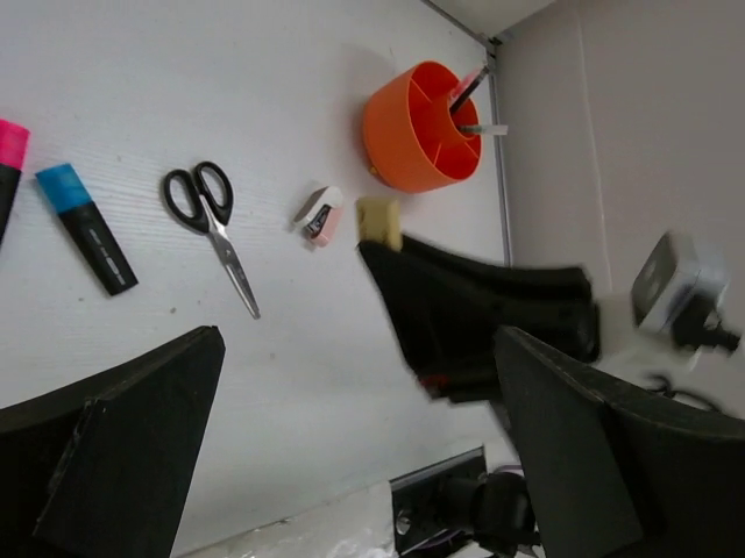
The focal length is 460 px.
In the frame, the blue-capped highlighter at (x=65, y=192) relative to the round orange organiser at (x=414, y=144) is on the left.
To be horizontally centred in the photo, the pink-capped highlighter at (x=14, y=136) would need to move right.
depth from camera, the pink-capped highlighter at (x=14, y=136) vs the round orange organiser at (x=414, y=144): closer
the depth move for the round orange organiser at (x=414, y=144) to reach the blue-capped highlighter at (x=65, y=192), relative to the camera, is closer
